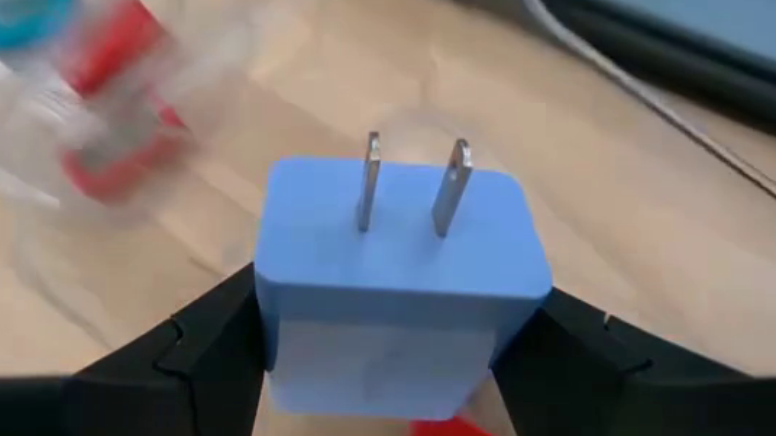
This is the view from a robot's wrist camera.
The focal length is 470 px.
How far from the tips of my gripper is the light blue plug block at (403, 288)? 3.4 centimetres from the fingertips.
